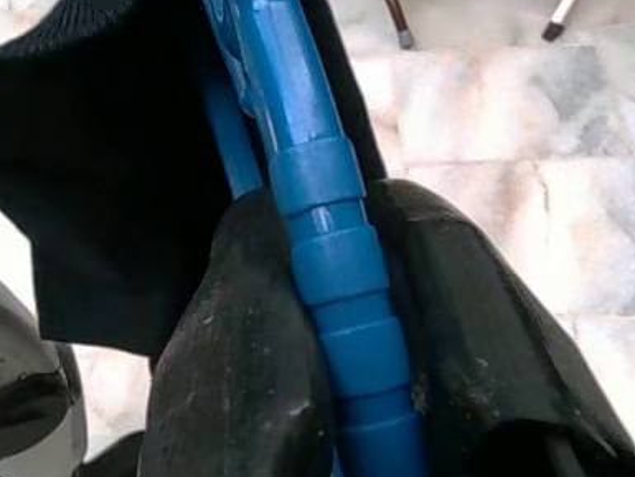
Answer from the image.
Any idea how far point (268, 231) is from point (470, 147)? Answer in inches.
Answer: 39.4 in
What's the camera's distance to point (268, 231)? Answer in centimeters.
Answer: 7.9 cm
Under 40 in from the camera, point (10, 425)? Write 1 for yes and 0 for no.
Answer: 1
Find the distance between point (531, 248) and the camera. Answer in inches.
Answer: 36.6 in
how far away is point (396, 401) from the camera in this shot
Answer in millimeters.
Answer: 67 mm
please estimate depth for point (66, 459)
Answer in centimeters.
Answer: 55.7 cm
